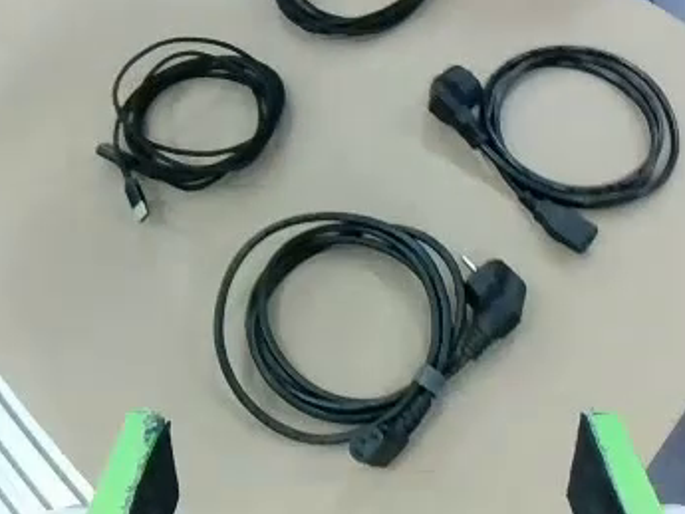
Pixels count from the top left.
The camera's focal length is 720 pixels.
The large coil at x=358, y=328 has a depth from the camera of 47 cm.
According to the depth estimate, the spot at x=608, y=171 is 51 cm from the camera.
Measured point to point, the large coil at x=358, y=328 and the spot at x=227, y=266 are 10 cm apart.
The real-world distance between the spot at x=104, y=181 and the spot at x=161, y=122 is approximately 7 cm.
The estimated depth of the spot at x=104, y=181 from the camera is 54 cm.
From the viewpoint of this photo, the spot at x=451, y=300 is 47 cm away.
